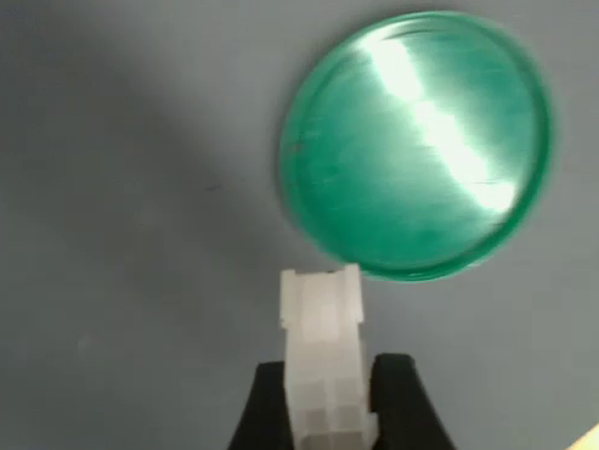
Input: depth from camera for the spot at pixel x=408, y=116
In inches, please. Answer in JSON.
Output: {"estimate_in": 9.1}
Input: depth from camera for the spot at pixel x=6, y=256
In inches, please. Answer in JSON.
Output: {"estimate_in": 9.2}
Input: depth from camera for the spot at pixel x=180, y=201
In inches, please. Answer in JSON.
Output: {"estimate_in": 9.2}
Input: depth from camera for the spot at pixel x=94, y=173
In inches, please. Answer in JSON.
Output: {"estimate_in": 8.9}
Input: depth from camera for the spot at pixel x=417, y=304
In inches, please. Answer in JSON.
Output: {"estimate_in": 10.2}
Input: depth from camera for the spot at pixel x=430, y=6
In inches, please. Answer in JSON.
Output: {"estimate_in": 8.7}
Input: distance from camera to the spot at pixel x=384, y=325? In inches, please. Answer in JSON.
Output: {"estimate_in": 10.2}
